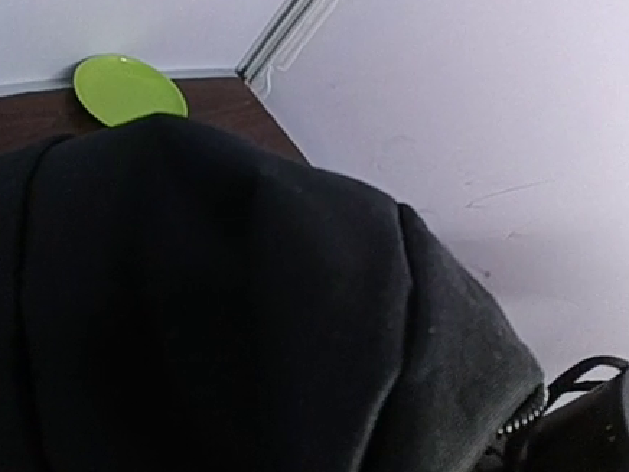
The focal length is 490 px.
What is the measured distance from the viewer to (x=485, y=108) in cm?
63.7

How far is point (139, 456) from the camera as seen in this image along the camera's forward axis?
0.116 metres

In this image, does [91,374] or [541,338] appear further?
[541,338]

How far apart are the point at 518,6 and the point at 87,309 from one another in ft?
2.124

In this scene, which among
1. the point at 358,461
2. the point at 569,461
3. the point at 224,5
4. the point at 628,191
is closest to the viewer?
the point at 358,461

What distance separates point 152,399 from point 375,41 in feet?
2.230

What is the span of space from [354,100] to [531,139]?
10.95 inches

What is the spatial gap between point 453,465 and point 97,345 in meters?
0.098

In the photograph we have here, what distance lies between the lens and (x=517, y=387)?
0.329ft

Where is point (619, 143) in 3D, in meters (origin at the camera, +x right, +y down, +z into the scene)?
(0.401, -0.125, 0.548)

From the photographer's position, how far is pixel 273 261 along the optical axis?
0.105 m

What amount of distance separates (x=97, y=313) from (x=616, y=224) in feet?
2.144

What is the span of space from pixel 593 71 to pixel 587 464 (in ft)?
1.800

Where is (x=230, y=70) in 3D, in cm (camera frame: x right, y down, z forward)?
(-14.0, -28.2, 78.3)

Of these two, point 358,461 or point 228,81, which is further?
point 228,81

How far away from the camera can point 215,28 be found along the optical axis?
0.664 m

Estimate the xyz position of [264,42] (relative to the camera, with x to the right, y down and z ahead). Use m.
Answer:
(-0.080, -0.323, 0.767)

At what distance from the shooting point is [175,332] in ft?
0.396

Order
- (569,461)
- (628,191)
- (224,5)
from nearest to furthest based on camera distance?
(569,461)
(628,191)
(224,5)

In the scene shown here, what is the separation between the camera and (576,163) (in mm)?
588

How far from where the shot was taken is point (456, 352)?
0.310 feet

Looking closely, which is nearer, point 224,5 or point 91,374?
point 91,374

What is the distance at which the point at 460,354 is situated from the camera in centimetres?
9.5
